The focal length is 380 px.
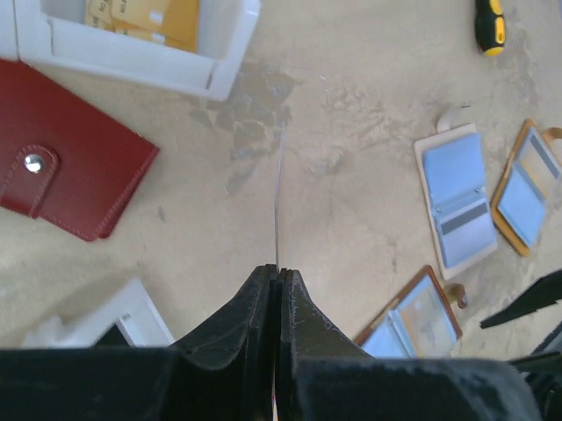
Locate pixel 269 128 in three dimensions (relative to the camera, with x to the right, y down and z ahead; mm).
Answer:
(-9, -69, 318)

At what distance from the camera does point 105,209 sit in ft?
0.798

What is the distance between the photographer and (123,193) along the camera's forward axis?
0.248 metres

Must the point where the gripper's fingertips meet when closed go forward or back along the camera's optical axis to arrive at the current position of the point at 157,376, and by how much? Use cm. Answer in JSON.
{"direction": "back", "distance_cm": 11.5}

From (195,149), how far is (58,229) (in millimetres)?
106

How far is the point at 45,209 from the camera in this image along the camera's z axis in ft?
0.751

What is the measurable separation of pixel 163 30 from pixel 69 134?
0.099m

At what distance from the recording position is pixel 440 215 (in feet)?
1.333

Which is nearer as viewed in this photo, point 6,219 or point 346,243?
point 6,219

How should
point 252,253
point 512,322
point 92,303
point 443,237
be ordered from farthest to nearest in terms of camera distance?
1. point 512,322
2. point 443,237
3. point 252,253
4. point 92,303

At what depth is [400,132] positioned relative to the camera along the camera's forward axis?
386 millimetres

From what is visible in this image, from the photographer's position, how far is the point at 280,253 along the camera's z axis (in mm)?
325

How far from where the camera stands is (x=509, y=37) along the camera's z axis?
0.474 metres

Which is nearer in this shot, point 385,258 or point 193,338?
point 193,338

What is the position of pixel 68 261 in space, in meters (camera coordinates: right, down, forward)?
(-0.140, 0.034, 0.253)

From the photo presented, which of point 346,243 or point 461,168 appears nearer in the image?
point 346,243

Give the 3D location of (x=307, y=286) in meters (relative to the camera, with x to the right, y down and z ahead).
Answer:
(0.024, 0.068, 0.338)

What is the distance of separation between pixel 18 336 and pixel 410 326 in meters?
0.334

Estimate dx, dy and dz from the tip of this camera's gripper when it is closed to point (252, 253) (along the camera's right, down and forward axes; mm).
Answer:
(-22, 10, 164)

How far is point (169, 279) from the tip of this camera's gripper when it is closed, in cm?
15.9

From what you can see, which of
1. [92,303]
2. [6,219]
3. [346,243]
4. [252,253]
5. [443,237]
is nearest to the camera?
[6,219]

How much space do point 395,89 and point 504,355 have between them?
375 millimetres

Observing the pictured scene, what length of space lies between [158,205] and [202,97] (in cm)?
8.9

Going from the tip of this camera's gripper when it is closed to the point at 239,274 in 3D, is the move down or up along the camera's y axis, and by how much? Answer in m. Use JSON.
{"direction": "down", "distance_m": 0.026}

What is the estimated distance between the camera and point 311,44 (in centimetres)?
33.6

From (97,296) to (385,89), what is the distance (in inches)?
12.39

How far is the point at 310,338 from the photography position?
0.078m
